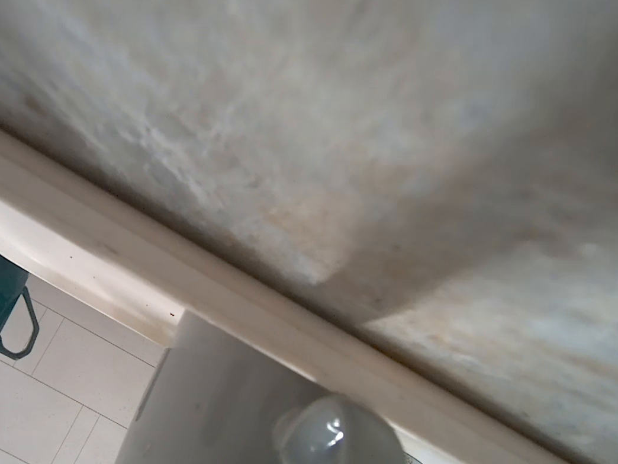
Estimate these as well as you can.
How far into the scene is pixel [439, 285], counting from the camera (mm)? Roughly 64 mm
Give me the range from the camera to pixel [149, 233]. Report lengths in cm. Roughly 8.3 cm
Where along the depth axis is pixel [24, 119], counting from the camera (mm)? Roughly 78 mm
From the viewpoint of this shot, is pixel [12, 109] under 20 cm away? Yes
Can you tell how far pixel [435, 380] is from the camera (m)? Roughly 0.104 m
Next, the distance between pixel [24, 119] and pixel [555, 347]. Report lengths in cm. Roughly 10.3 cm
